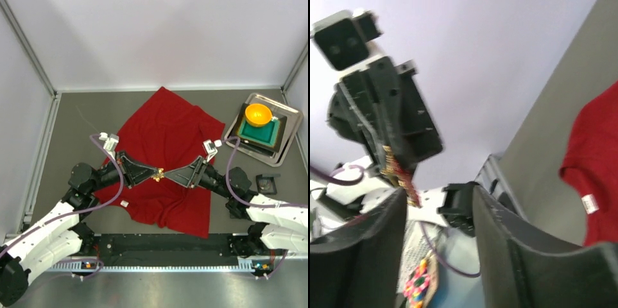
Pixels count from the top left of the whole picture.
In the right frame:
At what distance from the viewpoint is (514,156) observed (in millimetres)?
647

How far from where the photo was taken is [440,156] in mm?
791

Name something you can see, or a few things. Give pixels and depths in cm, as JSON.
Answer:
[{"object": "brooch", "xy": [399, 173], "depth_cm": 15.7}]

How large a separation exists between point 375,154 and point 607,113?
13.80 inches

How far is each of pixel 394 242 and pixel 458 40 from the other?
65.4 cm

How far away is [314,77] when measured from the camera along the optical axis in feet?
2.110

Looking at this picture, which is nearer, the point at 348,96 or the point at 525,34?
the point at 348,96

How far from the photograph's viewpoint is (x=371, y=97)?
0.684 ft

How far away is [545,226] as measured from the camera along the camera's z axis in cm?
43.3

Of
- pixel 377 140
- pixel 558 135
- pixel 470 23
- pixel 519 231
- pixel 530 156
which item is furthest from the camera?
pixel 470 23

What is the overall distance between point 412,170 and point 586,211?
0.957 ft

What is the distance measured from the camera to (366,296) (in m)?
0.069

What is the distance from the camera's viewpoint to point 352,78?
21.7cm

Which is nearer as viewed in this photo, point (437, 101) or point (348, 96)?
point (348, 96)

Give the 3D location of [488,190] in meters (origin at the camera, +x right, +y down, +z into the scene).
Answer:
(0.067, 0.100, 0.701)

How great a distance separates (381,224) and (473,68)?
666mm

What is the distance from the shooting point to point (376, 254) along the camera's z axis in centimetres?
7.7

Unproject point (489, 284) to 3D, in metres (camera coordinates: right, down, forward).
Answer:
(0.010, 0.052, 0.100)
